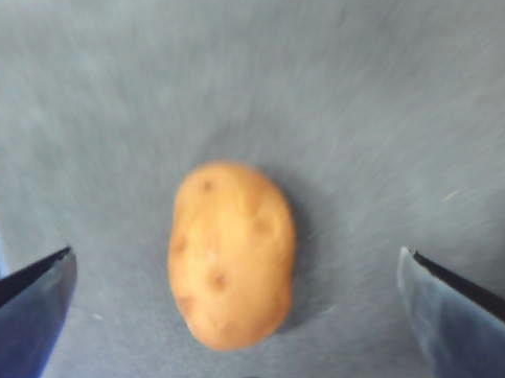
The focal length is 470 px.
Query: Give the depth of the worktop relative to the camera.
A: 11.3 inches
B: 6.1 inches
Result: A
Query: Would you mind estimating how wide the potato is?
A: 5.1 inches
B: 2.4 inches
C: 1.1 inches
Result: B
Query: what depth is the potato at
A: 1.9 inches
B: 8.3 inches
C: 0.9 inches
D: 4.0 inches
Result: B
